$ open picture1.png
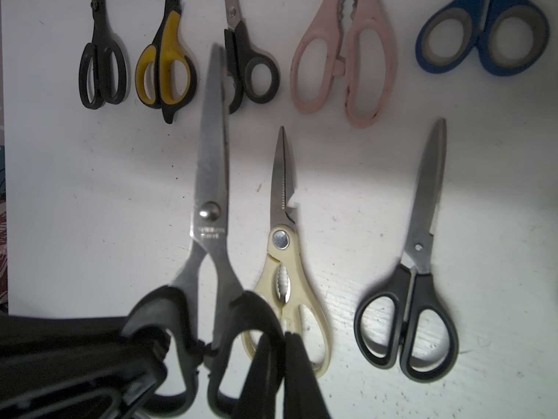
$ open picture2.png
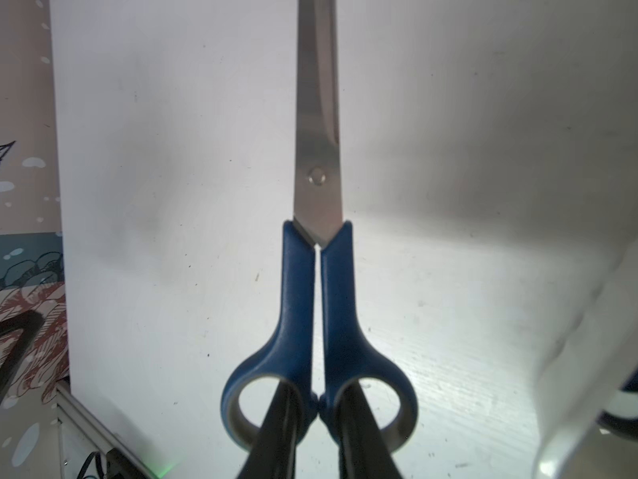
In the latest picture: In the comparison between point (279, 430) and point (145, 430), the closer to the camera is point (279, 430).
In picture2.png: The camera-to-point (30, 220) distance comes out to 43.5 centimeters.
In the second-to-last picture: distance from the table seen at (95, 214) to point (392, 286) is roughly 33.6 centimeters
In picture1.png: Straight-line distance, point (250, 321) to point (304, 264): 13.7 centimeters.
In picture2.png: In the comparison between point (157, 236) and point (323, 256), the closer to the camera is point (323, 256).
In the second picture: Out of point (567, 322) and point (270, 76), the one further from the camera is point (270, 76).
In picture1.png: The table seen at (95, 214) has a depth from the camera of 30.2 centimeters.
